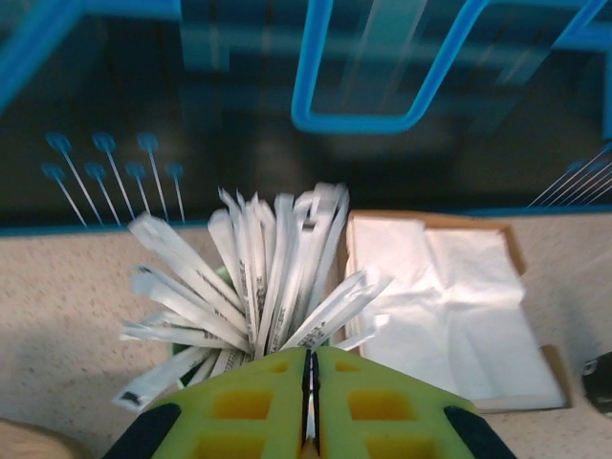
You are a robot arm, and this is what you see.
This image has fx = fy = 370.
**Say the depth of the surface at (x=609, y=160). Answer in centimetres. A rough figure will do. Leave out the unit.**
49

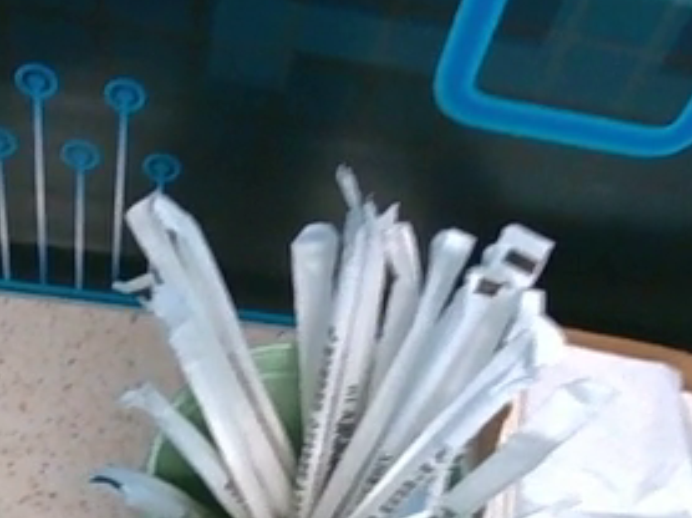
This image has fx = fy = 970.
**Say the depth of the surface at (x=623, y=108). Answer in centimetres. A rough figure will do. Leave out the unit.**
44

